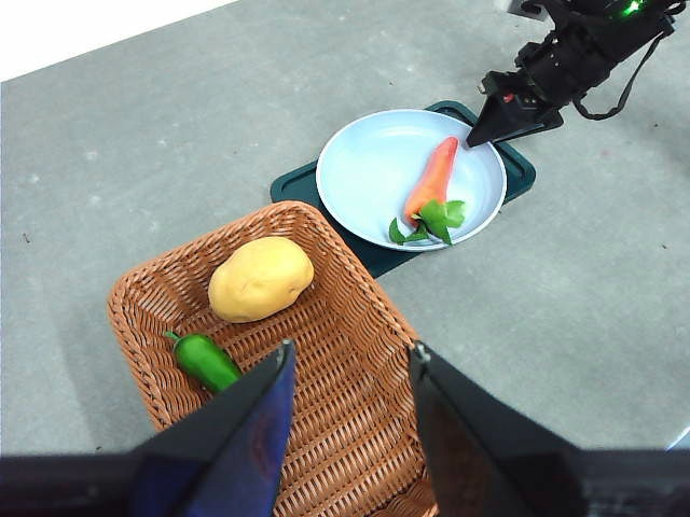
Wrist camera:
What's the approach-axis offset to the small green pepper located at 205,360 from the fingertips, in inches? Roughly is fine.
9 inches
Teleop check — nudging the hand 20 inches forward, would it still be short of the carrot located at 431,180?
No
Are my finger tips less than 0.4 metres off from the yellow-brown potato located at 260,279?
Yes
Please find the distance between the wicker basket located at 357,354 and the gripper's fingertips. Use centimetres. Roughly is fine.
32 centimetres
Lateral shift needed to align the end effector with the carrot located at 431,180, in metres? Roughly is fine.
Right by 0.08 metres
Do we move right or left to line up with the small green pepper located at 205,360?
Left
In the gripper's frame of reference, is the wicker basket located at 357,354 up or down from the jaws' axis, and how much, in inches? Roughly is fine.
Down by 6 inches
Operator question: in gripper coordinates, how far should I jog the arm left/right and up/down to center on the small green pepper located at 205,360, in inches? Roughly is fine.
Left by 5 inches and down by 6 inches
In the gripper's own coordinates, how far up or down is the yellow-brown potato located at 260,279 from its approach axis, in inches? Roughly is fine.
Down by 3 inches
